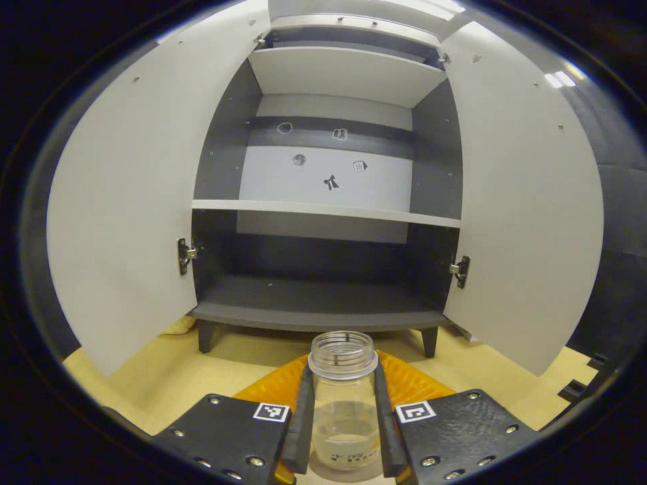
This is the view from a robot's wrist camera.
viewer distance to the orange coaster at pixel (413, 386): 80 mm
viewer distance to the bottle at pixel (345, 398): 80 mm
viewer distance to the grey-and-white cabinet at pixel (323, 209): 309 mm
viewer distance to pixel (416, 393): 73 mm
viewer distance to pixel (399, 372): 96 mm
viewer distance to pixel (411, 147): 604 mm
